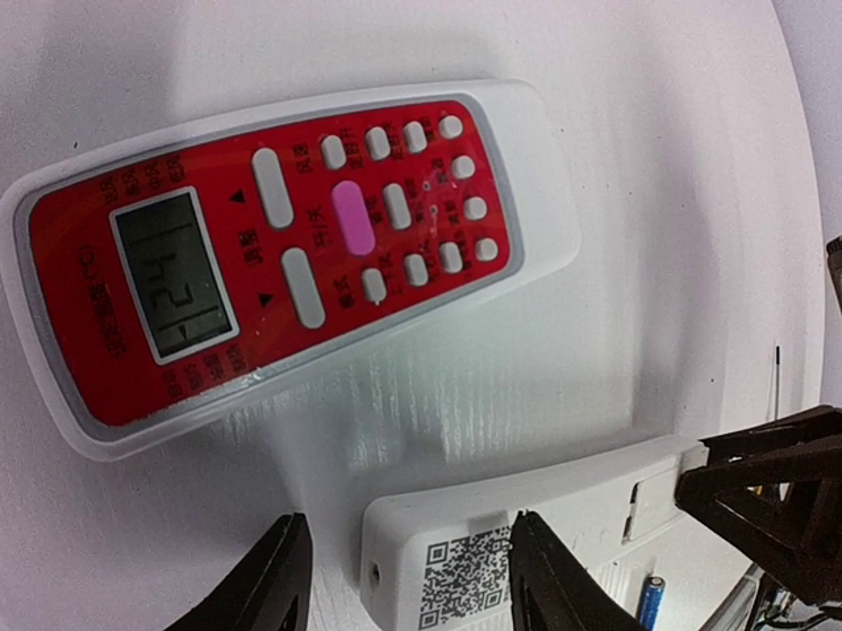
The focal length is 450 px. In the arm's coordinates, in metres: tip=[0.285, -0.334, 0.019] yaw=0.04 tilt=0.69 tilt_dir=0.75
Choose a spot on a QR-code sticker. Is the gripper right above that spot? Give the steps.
QR-code sticker: pixel (466, 572)
Where the gripper would land: (407, 539)
Offset right in the image ≈ 0.013 m
Offset up in the image ≈ -0.011 m
Image right, in the arm's axes = (cos(yaw), sin(yaw)) = (cos(0.04), sin(0.04)) = (0.999, 0.040)
Image up, in the arm's axes = (-sin(yaw), cos(yaw)) = (-0.040, 0.999)
Move = offset right * image right + offset up * image up = 0.013 * (0.999, 0.040) + (-0.011) * (-0.040, 0.999) = (0.013, -0.010) m
Goal = tip + move = (0.285, -0.334) + (0.013, -0.010) = (0.298, -0.344) m
Length of the move = sqrt(0.013^2 + (-0.010)^2) = 0.016 m
Lined up (within 0.02 m)? 0.016 < 0.02, so yes
